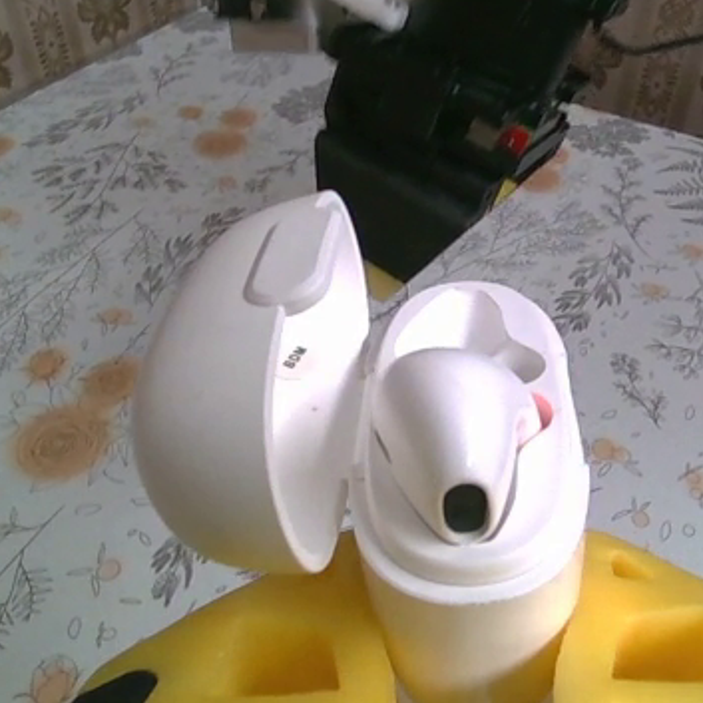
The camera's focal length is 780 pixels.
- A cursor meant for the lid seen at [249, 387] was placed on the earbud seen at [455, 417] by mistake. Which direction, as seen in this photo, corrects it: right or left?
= left
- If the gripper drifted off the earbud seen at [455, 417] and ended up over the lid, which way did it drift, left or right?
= left
